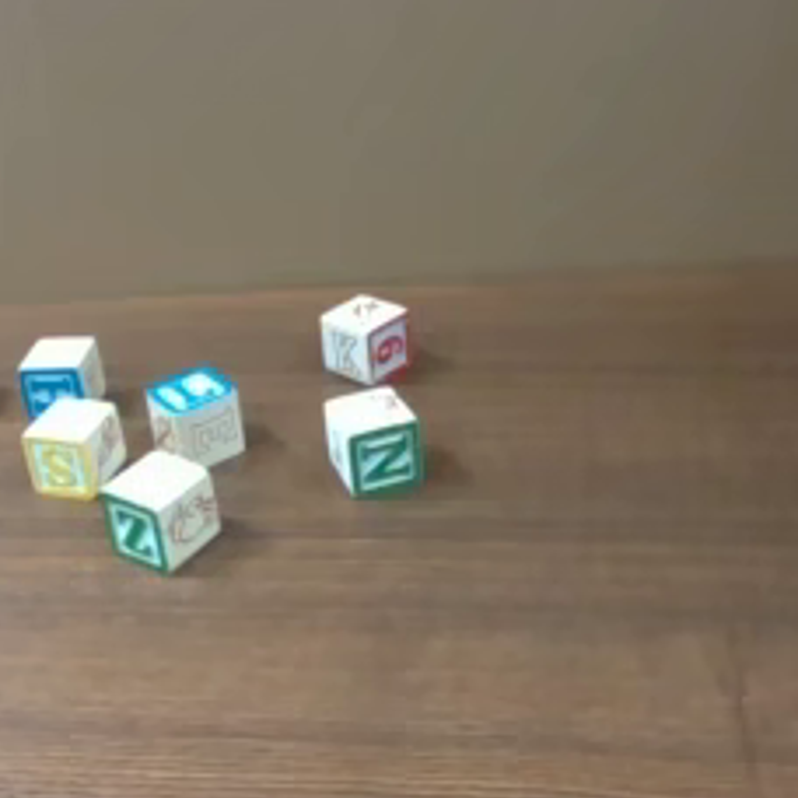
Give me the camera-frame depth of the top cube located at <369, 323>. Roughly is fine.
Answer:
0.52 m
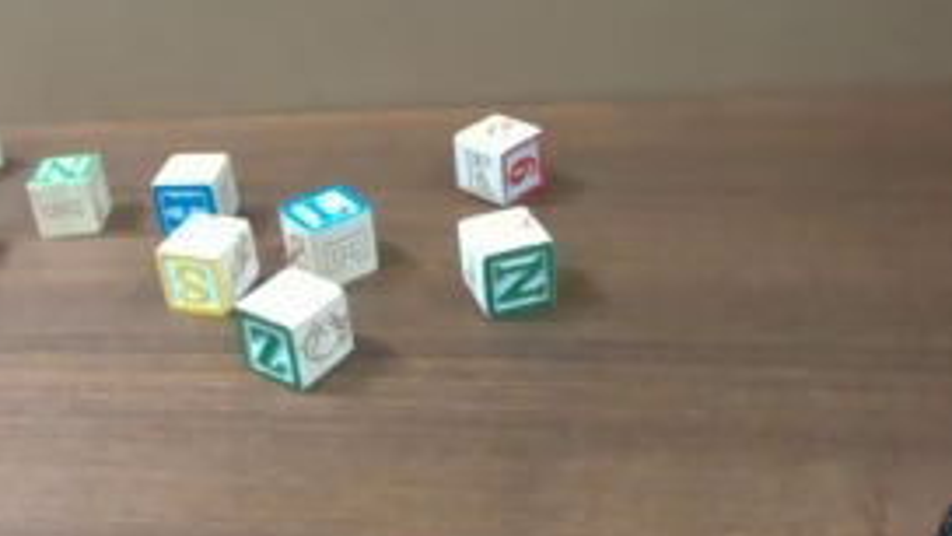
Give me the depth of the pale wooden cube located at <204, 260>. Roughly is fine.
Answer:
0.46 m
